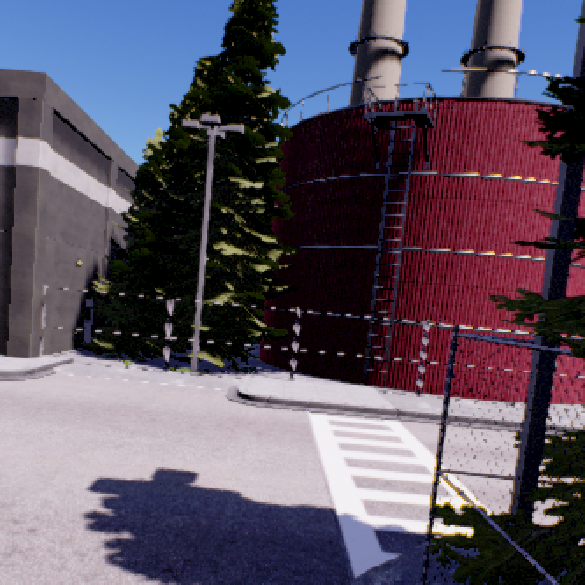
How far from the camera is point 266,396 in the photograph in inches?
722

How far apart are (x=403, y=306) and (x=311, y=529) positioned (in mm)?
17226

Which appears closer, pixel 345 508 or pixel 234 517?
pixel 234 517

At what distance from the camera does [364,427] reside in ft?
53.2

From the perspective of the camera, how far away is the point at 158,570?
6401mm

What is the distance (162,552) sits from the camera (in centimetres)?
687

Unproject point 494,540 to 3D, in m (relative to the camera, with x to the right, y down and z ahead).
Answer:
(1.68, 2.08, 4.58)

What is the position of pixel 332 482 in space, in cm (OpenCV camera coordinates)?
(78, 373, 1067)

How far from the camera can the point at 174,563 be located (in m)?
6.62

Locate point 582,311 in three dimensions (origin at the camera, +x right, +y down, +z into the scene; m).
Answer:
(2.35, 0.19, 4.74)

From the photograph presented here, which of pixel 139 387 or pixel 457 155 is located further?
pixel 457 155

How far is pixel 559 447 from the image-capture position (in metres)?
6.72

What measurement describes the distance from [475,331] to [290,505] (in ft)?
55.3

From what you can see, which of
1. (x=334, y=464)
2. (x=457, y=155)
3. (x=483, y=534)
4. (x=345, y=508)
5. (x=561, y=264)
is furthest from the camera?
(x=457, y=155)

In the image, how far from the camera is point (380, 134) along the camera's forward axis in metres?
25.5

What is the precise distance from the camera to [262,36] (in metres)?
25.8

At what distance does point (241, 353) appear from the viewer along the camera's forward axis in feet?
84.1

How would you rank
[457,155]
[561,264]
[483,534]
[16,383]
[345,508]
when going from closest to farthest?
[483,534]
[561,264]
[345,508]
[16,383]
[457,155]

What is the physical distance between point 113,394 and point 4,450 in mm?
7004

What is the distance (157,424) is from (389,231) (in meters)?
14.7

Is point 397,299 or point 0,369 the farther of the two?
point 397,299

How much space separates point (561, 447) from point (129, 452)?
8.12 m

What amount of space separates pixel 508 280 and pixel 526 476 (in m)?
19.5
